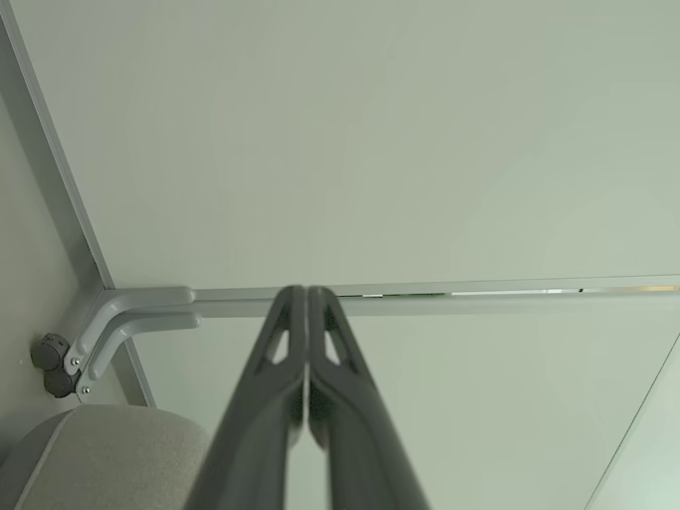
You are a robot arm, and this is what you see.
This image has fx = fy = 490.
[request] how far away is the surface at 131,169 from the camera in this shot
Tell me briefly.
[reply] That's 798 mm.
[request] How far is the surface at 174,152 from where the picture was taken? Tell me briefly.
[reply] Somewhere near 786 mm.
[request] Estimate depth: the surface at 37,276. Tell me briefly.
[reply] About 812 mm.
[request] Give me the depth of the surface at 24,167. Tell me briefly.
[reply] Approximately 788 mm.
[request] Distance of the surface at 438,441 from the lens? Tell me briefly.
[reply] 1237 mm or so.
